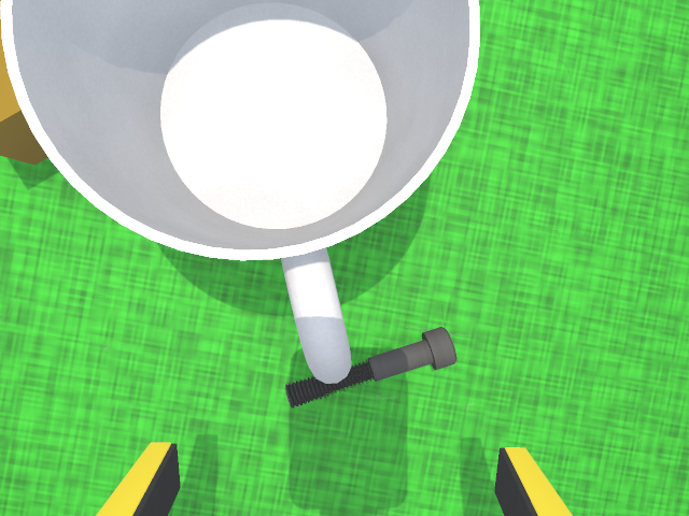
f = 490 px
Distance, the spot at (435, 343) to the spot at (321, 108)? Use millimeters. 82
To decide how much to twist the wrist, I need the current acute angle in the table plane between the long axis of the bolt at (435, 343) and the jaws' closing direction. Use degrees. 18
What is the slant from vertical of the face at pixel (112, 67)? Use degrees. 6
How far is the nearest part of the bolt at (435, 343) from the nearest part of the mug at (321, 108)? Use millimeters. 18
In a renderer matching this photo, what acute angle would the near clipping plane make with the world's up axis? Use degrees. 86
